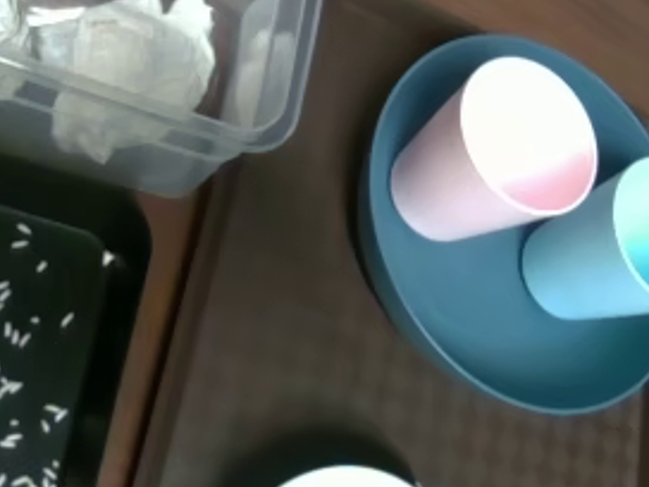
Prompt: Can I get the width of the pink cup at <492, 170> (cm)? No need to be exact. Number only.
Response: 10

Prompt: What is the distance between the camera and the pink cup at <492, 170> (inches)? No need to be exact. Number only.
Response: 14

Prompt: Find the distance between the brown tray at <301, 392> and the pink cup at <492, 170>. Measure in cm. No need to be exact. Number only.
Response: 14

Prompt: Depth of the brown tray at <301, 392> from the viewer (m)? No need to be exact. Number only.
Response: 0.38

